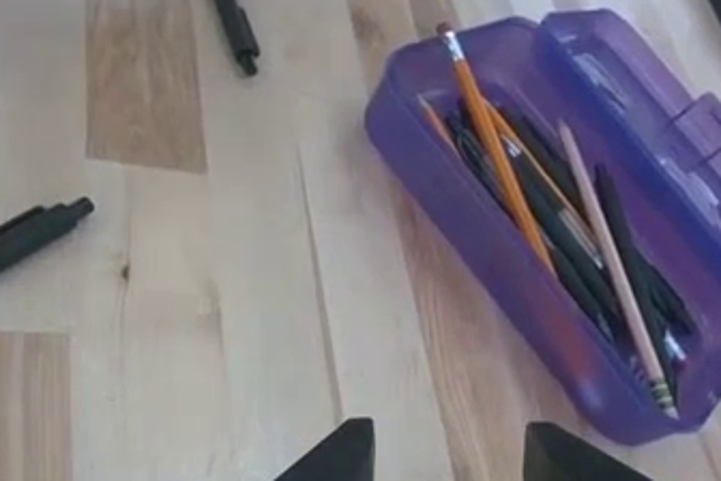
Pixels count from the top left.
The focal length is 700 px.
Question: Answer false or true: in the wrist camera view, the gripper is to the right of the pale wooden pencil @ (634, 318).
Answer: false

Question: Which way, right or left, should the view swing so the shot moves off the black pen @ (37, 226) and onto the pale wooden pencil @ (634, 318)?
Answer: right

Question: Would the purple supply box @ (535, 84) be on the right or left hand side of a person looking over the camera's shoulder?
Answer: right

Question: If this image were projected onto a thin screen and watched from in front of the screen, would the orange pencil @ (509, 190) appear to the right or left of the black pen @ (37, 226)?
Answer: right

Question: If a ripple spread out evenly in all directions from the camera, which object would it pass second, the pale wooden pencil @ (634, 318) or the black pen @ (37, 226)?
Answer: the pale wooden pencil

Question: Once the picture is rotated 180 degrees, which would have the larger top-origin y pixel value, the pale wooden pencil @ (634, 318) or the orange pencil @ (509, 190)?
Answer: the orange pencil

